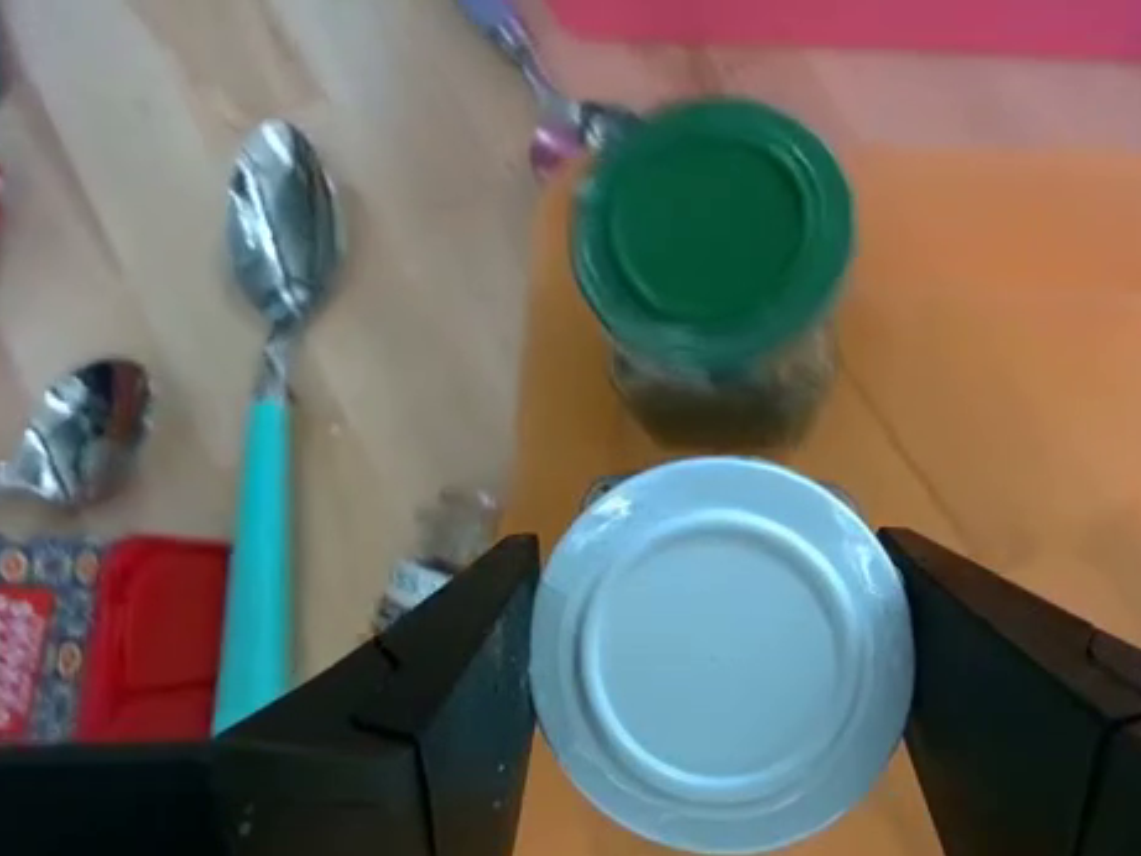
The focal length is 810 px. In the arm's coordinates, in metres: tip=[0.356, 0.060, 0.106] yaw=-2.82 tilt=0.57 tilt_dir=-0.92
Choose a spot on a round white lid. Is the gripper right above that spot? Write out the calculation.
Round white lid: pixel (721, 649)
Where the gripper would land: (726, 577)
Gap right in the image ≈ 0.001 m
Gap up in the image ≈ -0.008 m
Image right, in the arm's axes = (cos(yaw), sin(yaw)) = (cos(-2.82), sin(-2.82)) = (-0.949, -0.316)
Image up, in the arm's axes = (-sin(yaw), cos(yaw)) = (0.316, -0.949)
Move = gap right × image right + gap up × image up = 0.001 × (-0.949, -0.316) + (-0.008) × (0.316, -0.949) = (-0.003, 0.007) m
Target = tip + move = (0.356, 0.060) + (-0.003, 0.007) = (0.353, 0.067) m
Distance to move = √((-0.003)² + 0.007²) = 0.008 m
Lined up (within 0.02 m)? 0.008 < 0.02, so yes
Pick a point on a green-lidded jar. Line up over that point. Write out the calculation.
Green-lidded jar: pixel (714, 248)
Where the gripper would land: (726, 577)
Gap right in the image ≈ -0.002 m
Gap up in the image ≈ 0.049 m
Image right, in the arm's axes = (cos(yaw), sin(yaw)) = (cos(-2.82), sin(-2.82)) = (-0.949, -0.316)
Image up, in the arm's axes = (-sin(yaw), cos(yaw)) = (0.316, -0.949)
Move = gap right × image right + gap up × image up = -0.002 × (-0.949, -0.316) + 0.049 × (0.316, -0.949) = (0.017, -0.046) m
Target = tip + move = (0.356, 0.060) + (0.017, -0.046) = (0.373, 0.014) m
Distance to move = √(0.017² + (-0.046)²) = 0.049 m
Already lined up (within 0.02 m)? 0.049 ≥ 0.02, so no
